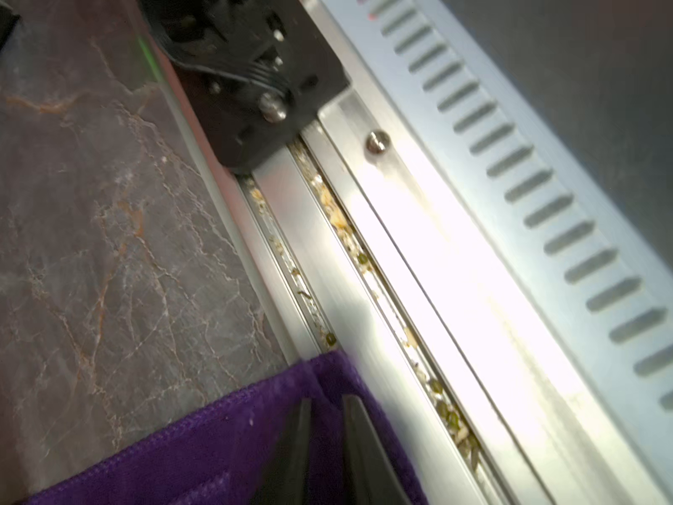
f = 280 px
Operator: how much sideways and how much vertical for the gripper to target the cloth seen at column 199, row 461
Answer in cm.
Robot: left by 5.7, then down by 4.7
Operator: What is the forward (approach-axis) distance from the jaw tips to the cloth (cm)? Number only.
Robot: 1.0
